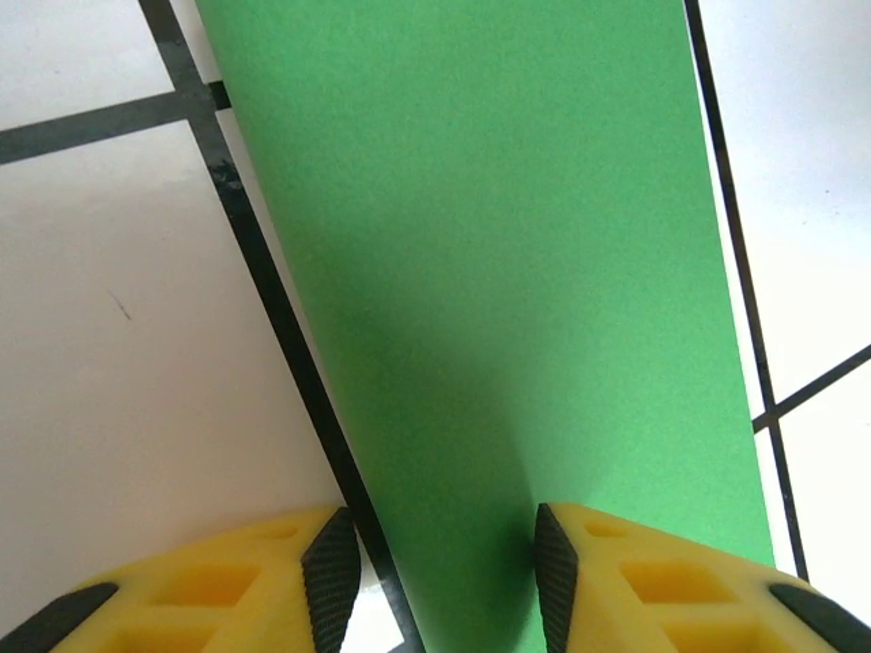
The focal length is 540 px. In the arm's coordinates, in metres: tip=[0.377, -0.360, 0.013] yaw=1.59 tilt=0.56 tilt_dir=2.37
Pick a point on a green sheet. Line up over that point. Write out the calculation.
Green sheet: pixel (482, 169)
Where the gripper would land: (435, 520)
Error right in the picture ≈ 0.009 m
Error up in the picture ≈ 0.062 m
Picture right, in the arm's axes = (cos(yaw), sin(yaw)) = (cos(1.59), sin(1.59)) = (-0.019, 1.000)
Picture up, in the arm's axes = (-sin(yaw), cos(yaw)) = (-1.000, -0.019)
Move = error right * picture right + error up * picture up = 0.009 * (-0.019, 1.000) + 0.062 * (-1.000, -0.019) = (-0.062, 0.008) m
Goal = tip + move = (0.377, -0.360) + (-0.062, 0.008) = (0.315, -0.352) m
Length of the move = sqrt((-0.062)^2 + 0.008^2) = 0.063 m
Lined up to begin with (within 0.02 m)? 0.063 >= 0.02, so no
